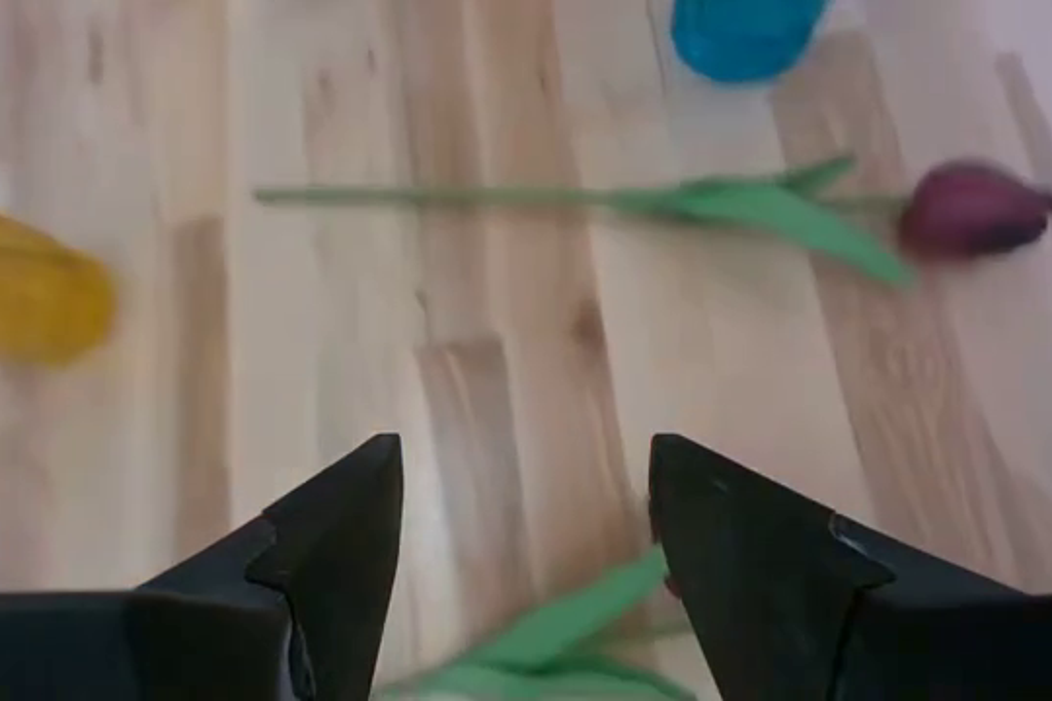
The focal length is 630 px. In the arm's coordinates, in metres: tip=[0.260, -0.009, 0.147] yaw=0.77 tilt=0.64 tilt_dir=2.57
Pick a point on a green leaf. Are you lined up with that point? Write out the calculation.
Green leaf: pixel (562, 627)
Where the gripper would land, going straight down: (560, 503)
Error right in the picture ≈ -0.001 m
Error up in the picture ≈ -0.047 m
Picture right, in the arm's axes = (cos(yaw), sin(yaw)) = (cos(0.77), sin(0.77)) = (0.718, 0.696)
Picture up, in the arm's axes = (-sin(yaw), cos(yaw)) = (-0.696, 0.718)
Move = error right × picture right + error up × picture up = -0.001 × (0.718, 0.696) + (-0.047) × (-0.696, 0.718) = (0.032, -0.034) m
New position = tip + move = (0.260, -0.009) + (0.032, -0.034) = (0.292, -0.043) m
Distance to move = √(0.032² + (-0.034)²) = 0.047 m
Lined up (within 0.02 m)? 0.047 ≥ 0.02, so no
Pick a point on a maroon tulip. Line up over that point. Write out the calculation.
Maroon tulip: pixel (978, 207)
Where the gripper would land, going straight down: (560, 503)
Error right in the picture ≈ 0.158 m
Error up in the picture ≈ 0.102 m
Picture right, in the arm's axes = (cos(yaw), sin(yaw)) = (cos(0.77), sin(0.77)) = (0.718, 0.696)
Picture up, in the arm's axes = (-sin(yaw), cos(yaw)) = (-0.696, 0.718)
Move = error right × picture right + error up × picture up = 0.158 × (0.718, 0.696) + 0.102 × (-0.696, 0.718) = (0.042, 0.183) m
New position = tip + move = (0.260, -0.009) + (0.042, 0.183) = (0.302, 0.174) m
Distance to move = √(0.042² + 0.183²) = 0.188 m
Lined up already (within 0.02 m)? 0.188 ≥ 0.02, so no
